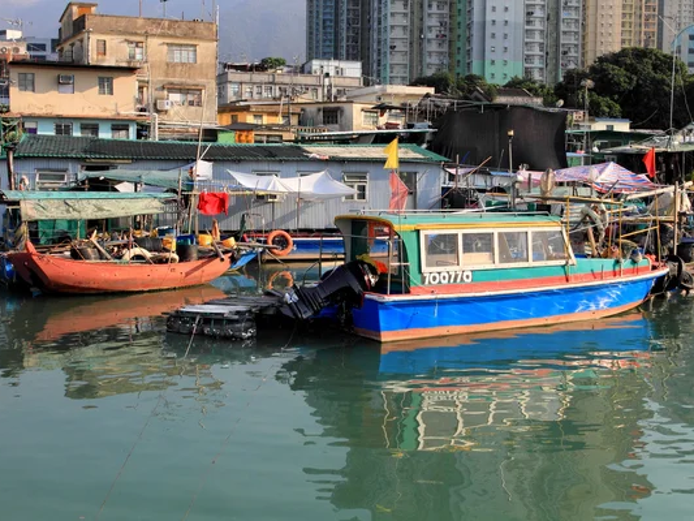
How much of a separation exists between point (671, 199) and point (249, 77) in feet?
164

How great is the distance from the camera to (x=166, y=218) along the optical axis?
93.5ft

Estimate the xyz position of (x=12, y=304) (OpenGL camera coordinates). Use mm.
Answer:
(-7582, -988, -20122)

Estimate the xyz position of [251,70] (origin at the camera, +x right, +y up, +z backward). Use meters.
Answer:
(-7.65, 15.25, -71.40)

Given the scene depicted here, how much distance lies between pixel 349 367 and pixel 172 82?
120ft

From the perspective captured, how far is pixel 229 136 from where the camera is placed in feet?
132

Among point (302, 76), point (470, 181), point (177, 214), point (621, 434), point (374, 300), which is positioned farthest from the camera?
point (302, 76)

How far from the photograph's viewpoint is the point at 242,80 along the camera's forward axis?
222 feet

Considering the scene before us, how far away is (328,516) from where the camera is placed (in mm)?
8579

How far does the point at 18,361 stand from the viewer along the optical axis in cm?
1456

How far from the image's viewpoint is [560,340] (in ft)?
53.4

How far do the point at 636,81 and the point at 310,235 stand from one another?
144 feet

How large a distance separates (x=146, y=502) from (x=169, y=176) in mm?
18653

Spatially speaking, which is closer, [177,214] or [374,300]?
[374,300]

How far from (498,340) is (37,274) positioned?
1067 cm

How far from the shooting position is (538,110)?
122 feet

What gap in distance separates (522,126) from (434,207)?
8050 millimetres

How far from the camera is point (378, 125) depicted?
1950 inches

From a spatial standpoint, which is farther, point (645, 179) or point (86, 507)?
point (645, 179)

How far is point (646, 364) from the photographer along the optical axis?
48.5ft

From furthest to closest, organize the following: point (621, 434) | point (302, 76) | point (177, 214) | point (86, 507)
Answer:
point (302, 76) > point (177, 214) > point (621, 434) > point (86, 507)

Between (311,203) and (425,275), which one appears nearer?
(425,275)

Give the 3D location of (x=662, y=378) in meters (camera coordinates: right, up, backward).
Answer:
(4.91, -1.83, -13.79)
